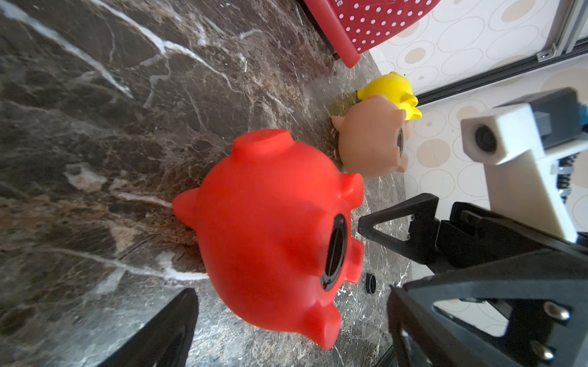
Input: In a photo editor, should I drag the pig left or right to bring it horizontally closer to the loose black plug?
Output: right
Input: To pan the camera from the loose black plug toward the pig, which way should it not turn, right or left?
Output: right
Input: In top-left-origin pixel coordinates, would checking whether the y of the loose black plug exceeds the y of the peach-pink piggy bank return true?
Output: yes
